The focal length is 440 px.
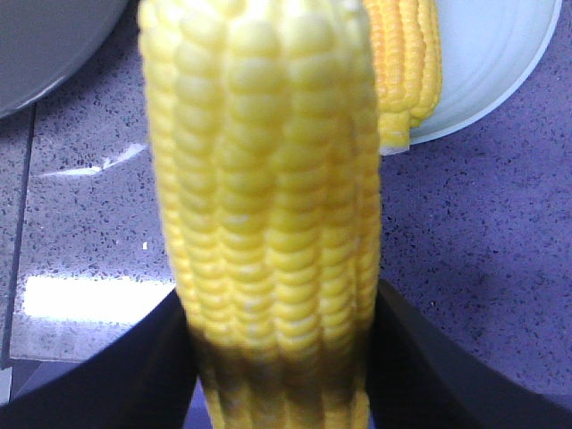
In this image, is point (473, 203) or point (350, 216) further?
point (473, 203)

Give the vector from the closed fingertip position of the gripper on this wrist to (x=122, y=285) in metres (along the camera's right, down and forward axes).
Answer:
(-0.089, 0.016, 0.118)

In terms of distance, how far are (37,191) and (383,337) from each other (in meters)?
0.22

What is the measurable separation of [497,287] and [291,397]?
182mm

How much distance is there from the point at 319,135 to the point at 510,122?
21.5 centimetres

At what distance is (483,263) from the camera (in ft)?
0.79

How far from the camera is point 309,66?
6.6 centimetres

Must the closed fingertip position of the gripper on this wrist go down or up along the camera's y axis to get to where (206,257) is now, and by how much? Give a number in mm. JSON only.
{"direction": "up", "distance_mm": 19}

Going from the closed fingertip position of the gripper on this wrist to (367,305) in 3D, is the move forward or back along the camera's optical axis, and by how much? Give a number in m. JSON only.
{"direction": "back", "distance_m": 0.024}

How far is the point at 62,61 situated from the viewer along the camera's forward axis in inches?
9.17

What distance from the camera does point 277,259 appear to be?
0.262ft

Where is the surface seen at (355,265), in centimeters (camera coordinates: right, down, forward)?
(1.4, 1.3, 8.9)

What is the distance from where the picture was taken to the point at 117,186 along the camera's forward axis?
0.24 meters

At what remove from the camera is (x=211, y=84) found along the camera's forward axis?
66mm

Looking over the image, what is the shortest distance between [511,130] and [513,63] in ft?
0.12

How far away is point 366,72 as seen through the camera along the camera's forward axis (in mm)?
73

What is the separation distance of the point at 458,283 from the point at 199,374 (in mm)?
177

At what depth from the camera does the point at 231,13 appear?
0.06 m

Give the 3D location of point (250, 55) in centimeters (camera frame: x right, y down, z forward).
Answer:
(-0.5, -2.1, 6.4)

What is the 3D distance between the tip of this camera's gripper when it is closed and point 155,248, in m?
0.14

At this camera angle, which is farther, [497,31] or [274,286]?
[497,31]

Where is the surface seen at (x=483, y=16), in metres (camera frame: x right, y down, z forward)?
(0.108, -0.102, 0.246)

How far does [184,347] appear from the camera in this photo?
0.319 feet

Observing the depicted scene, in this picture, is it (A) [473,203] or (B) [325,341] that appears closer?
(B) [325,341]

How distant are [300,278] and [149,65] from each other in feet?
0.15
